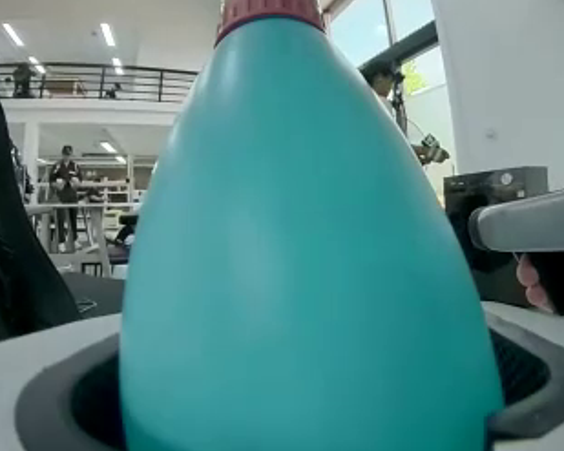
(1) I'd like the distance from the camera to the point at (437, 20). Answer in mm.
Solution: Close to 2083 mm.
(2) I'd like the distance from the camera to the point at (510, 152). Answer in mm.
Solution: Close to 1783 mm.
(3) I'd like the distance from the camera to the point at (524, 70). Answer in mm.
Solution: Close to 1474 mm.
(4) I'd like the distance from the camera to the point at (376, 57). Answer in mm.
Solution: Close to 3250 mm.
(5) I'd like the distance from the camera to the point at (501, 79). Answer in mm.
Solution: Close to 1684 mm.
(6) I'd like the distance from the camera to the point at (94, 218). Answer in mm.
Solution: Close to 1593 mm.
